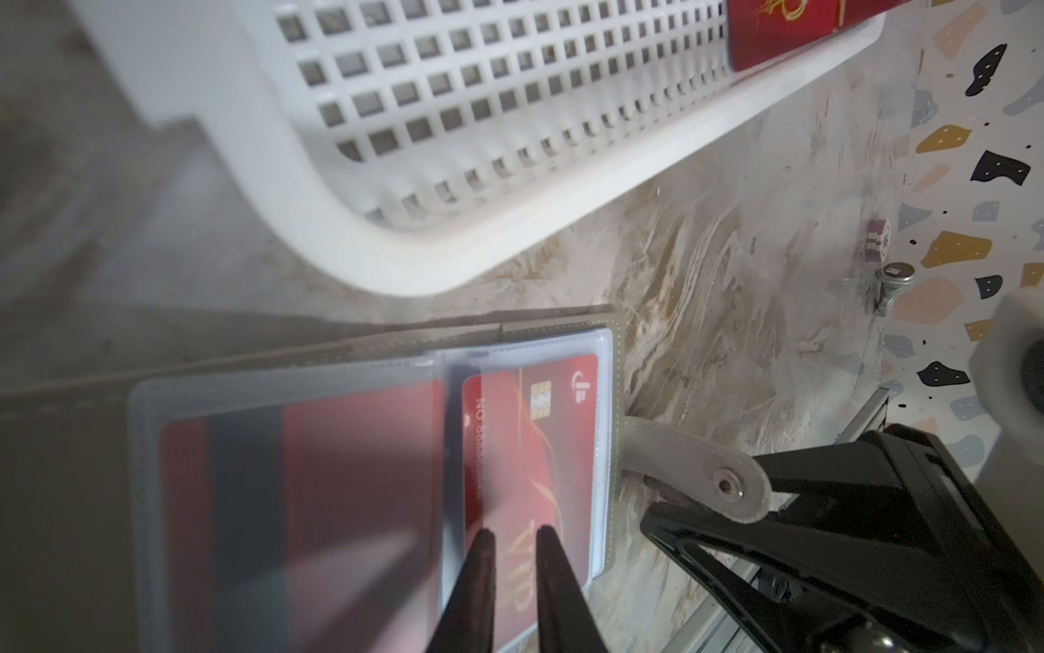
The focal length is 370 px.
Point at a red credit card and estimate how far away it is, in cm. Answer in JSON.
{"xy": [530, 409], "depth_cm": 11.5}
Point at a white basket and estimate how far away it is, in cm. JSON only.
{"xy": [418, 132], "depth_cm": 8.8}
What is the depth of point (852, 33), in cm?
14.8
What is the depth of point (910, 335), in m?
0.487
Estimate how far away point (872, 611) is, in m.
0.102
